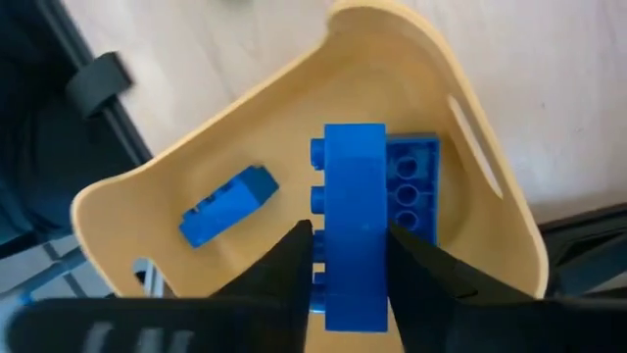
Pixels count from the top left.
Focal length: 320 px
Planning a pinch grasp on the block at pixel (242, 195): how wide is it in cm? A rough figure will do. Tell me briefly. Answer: 2 cm or so.
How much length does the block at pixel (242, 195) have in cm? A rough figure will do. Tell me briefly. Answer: It's about 7 cm long.
